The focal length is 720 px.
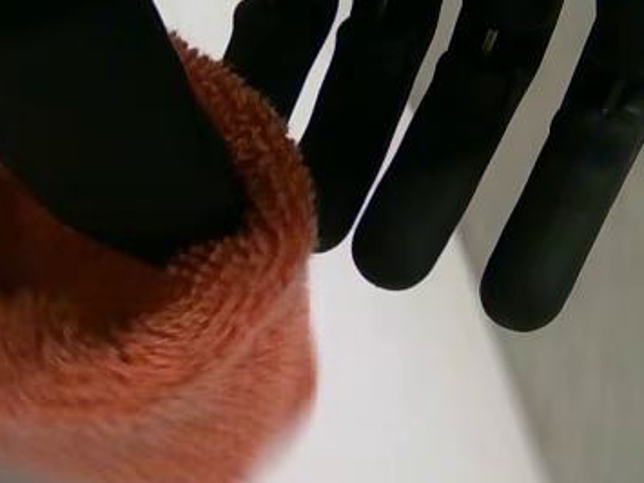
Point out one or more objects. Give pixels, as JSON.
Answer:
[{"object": "raised towel", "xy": [149, 369]}]

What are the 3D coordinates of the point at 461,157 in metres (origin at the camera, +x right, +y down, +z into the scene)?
(0.026, -0.015, 0.135)

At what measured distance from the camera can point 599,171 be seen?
12.3 centimetres

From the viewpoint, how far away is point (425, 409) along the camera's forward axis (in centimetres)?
42.0

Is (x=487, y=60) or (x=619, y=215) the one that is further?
(x=619, y=215)

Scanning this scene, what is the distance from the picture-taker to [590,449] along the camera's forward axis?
0.571 metres

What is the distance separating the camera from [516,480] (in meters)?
0.530

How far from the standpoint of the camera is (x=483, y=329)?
0.611m

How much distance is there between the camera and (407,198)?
134mm

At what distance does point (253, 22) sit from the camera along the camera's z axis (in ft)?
0.451

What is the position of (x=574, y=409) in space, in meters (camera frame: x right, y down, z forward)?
(0.207, 0.138, 0.581)

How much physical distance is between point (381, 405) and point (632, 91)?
0.884 ft

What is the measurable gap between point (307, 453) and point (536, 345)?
36.5cm

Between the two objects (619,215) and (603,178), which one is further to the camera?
(619,215)

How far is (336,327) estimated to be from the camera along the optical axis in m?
0.355

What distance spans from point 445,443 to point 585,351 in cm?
21.3

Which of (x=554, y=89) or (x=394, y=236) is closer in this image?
(x=394, y=236)

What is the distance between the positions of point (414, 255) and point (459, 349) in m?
0.408
